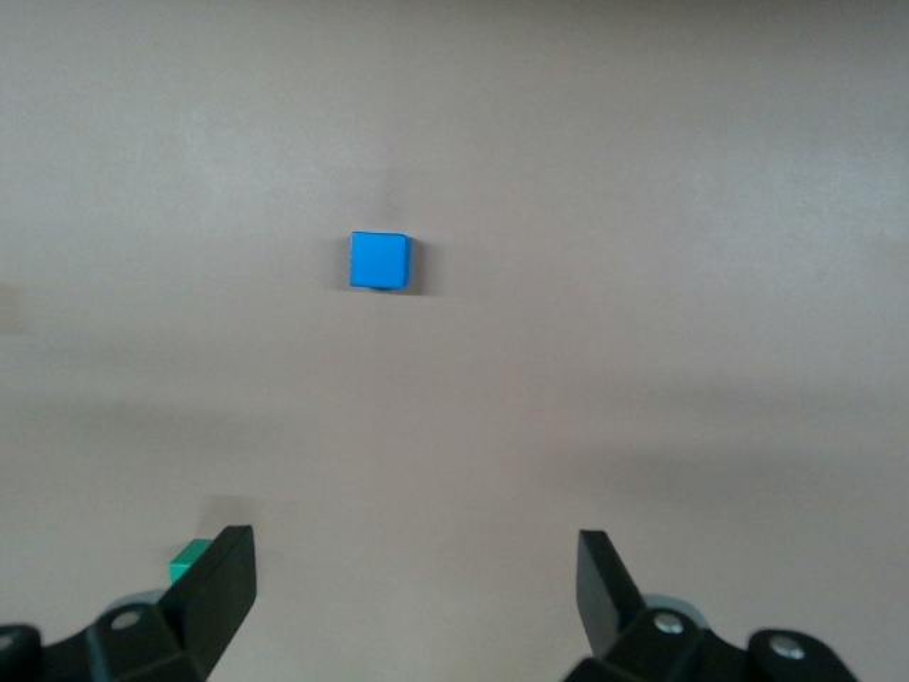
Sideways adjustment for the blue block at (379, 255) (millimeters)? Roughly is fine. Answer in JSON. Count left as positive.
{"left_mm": 55}
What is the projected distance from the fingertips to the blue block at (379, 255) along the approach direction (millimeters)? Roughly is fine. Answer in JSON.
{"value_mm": 339}
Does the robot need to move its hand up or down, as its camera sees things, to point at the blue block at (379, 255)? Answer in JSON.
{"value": "up"}
